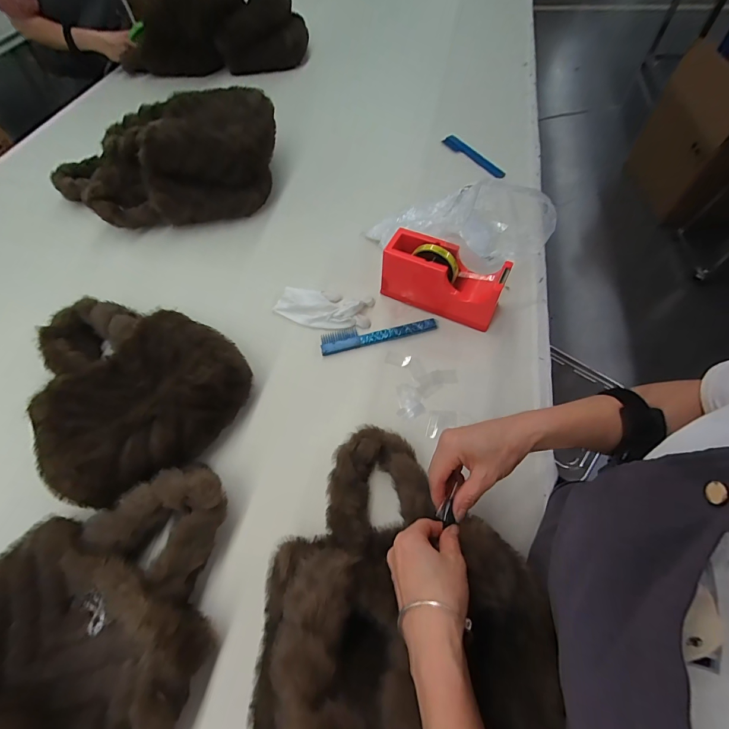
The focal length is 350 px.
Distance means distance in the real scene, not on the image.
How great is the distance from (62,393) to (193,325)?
0.204m

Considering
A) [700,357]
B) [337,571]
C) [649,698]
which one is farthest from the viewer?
[700,357]

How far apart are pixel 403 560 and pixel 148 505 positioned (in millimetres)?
329

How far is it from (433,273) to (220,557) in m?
0.506

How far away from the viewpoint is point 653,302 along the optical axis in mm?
1631

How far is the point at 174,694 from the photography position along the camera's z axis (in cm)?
35.4

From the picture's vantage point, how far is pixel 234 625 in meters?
0.428

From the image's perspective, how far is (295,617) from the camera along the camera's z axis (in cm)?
30.1

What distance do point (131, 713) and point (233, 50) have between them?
1.451 meters

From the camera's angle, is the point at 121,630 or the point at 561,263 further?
the point at 561,263

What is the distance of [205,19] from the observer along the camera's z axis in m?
0.982

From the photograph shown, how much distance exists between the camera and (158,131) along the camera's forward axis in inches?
26.65

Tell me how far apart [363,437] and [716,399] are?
35.8cm

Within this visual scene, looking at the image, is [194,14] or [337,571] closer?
[337,571]

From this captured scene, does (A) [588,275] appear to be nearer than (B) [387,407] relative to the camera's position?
No

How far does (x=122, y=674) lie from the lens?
35.5cm

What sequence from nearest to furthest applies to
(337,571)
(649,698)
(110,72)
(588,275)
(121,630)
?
(649,698) < (337,571) < (121,630) < (110,72) < (588,275)

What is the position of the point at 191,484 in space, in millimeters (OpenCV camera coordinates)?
(-214, 148, 437)

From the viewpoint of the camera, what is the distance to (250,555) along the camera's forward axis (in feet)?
1.583

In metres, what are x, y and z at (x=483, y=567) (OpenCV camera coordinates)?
(0.107, 0.183, 0.319)

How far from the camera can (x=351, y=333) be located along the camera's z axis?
0.609m

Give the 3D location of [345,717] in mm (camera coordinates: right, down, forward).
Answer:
(-13, 253, 254)

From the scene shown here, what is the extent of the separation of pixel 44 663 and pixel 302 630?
1.020 feet
